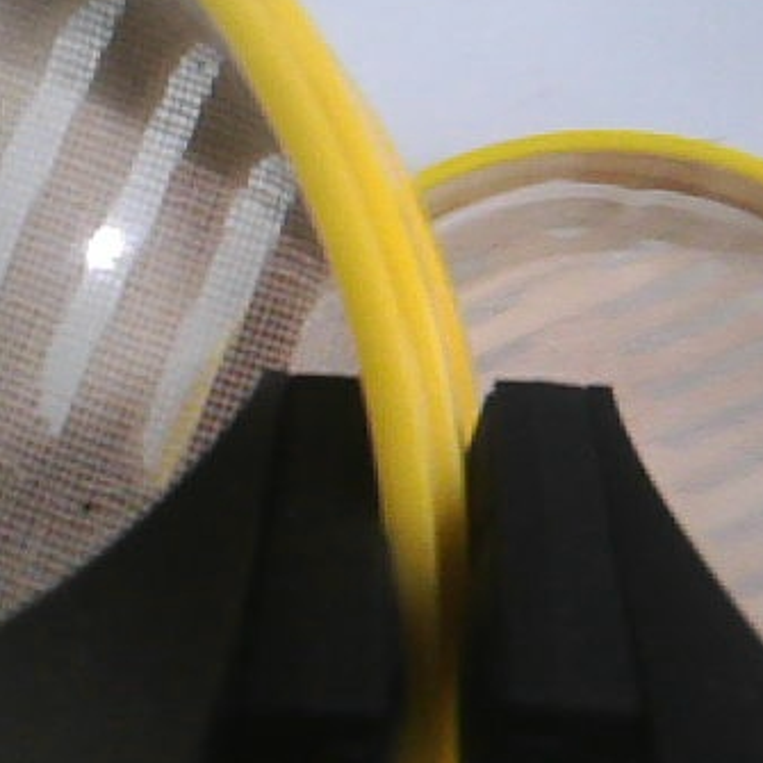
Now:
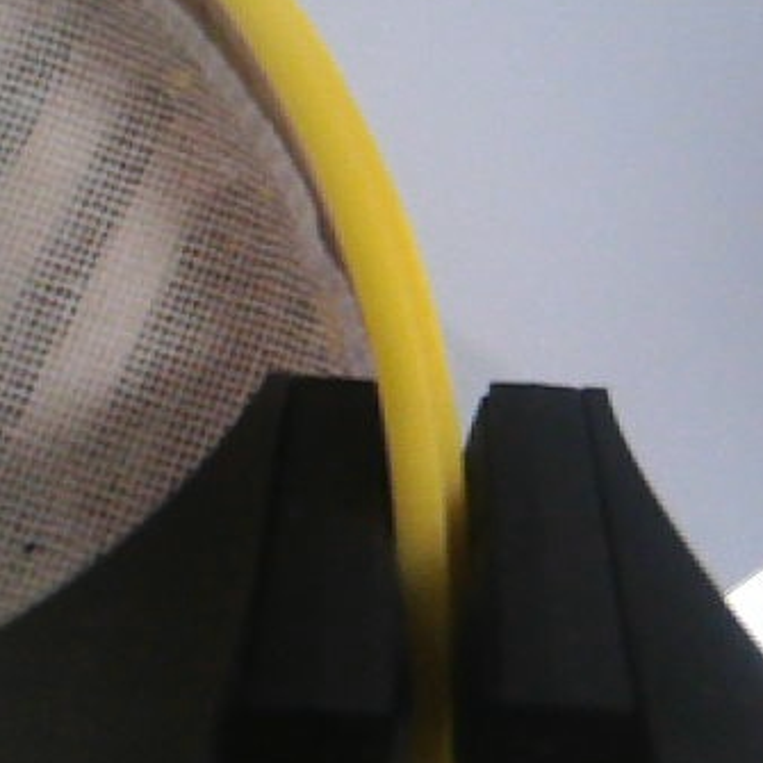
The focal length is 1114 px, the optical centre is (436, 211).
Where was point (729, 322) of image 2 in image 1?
out of view
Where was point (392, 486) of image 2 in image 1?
on the gripper
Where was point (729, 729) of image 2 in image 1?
on the gripper
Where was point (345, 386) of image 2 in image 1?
on the gripper
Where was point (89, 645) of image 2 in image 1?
on the gripper
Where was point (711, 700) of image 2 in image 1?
on the gripper
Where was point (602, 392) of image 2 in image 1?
on the gripper
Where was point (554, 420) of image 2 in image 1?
on the gripper
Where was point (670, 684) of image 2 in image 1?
on the gripper
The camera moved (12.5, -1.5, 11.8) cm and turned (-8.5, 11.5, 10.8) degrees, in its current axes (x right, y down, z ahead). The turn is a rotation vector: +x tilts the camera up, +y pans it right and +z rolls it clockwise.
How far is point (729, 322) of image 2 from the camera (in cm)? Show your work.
Match in image 1: out of view, so can't triangulate
Depth by eye ≈ 25.2 cm
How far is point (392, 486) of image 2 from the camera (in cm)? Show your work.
Match in image 1: it moves with the camera, so can't triangulate
Depth by eye ≈ 9.5 cm
